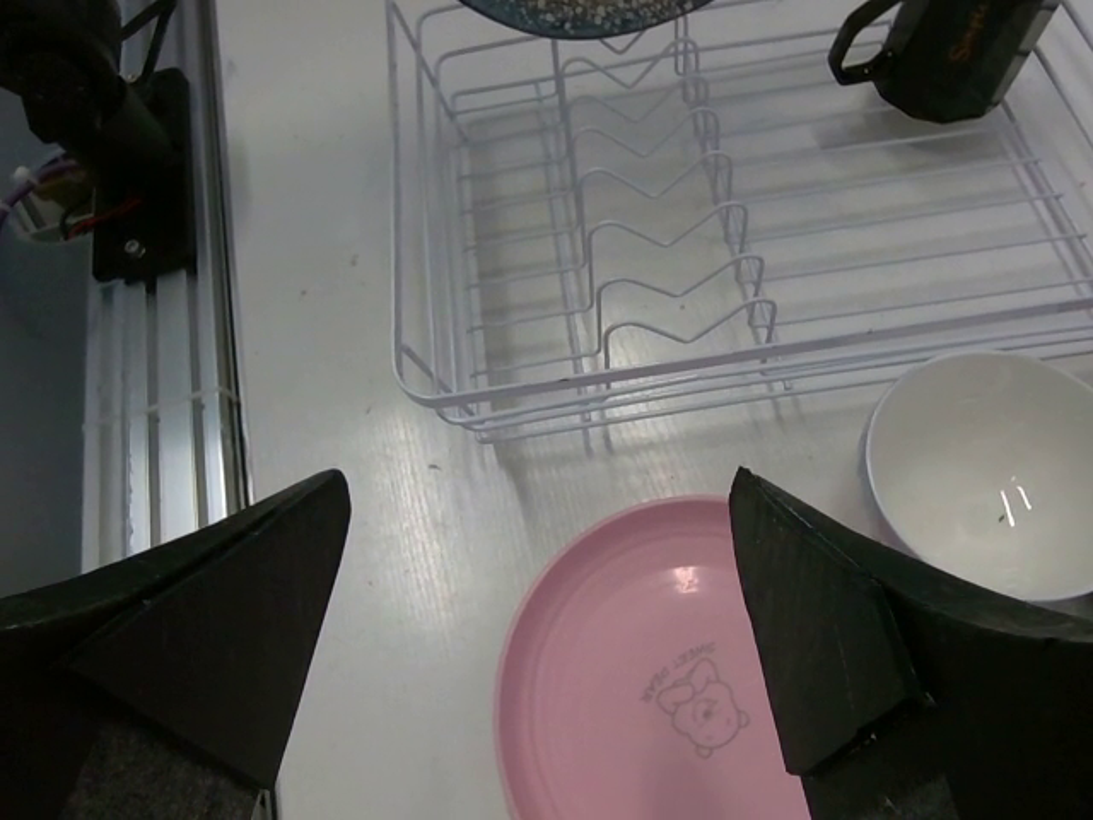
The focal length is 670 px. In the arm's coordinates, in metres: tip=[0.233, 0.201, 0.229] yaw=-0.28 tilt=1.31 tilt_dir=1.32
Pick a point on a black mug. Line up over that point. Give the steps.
Black mug: at (948, 52)
Spot straight below the gripper: (593, 619)
Error right in the picture ≈ 0.216 m
Error up in the picture ≈ 0.307 m
Picture right, in the arm's axes = (cos(yaw), sin(yaw)) = (cos(-0.28), sin(-0.28)) = (0.961, -0.276)
Picture up, in the arm's axes = (-sin(yaw), cos(yaw)) = (0.276, 0.961)
Move = error right × picture right + error up × picture up = 0.216 × (0.961, -0.276) + 0.307 × (0.276, 0.961) = (0.292, 0.235) m
New position = tip + move = (0.233, 0.201) + (0.292, 0.235) = (0.525, 0.436) m
Distance to move = √(0.292² + 0.235²) = 0.375 m
Lined up to begin with (within 0.02 m)? 0.375 ≥ 0.02, so no
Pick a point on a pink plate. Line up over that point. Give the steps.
Pink plate: at (666, 684)
Spot straight below the gripper: (593, 619)
Error right in the picture ≈ 0.036 m
Error up in the picture ≈ -0.030 m
Picture right, in the arm's axes = (cos(yaw), sin(yaw)) = (cos(-0.28), sin(-0.28)) = (0.961, -0.276)
Picture up, in the arm's axes = (-sin(yaw), cos(yaw)) = (0.276, 0.961)
Move = error right × picture right + error up × picture up = 0.036 × (0.961, -0.276) + (-0.030) × (0.276, 0.961) = (0.026, -0.039) m
New position = tip + move = (0.233, 0.201) + (0.026, -0.039) = (0.259, 0.162) m
Distance to move = √(0.026² + (-0.039)²) = 0.047 m
Lined up to begin with (within 0.02 m)? 0.047 ≥ 0.02, so no
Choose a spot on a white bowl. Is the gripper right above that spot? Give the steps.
White bowl: at (991, 470)
Spot straight below the gripper: (593, 619)
Error right in the picture ≈ 0.206 m
Error up in the picture ≈ 0.070 m
Picture right, in the arm's axes = (cos(yaw), sin(yaw)) = (cos(-0.28), sin(-0.28)) = (0.961, -0.276)
Picture up, in the arm's axes = (-sin(yaw), cos(yaw)) = (0.276, 0.961)
Move = error right × picture right + error up × picture up = 0.206 × (0.961, -0.276) + 0.070 × (0.276, 0.961) = (0.217, 0.010) m
New position = tip + move = (0.233, 0.201) + (0.217, 0.010) = (0.450, 0.211) m
Distance to move = √(0.217² + 0.010²) = 0.217 m
Lined up (within 0.02 m)? 0.217 ≥ 0.02, so no
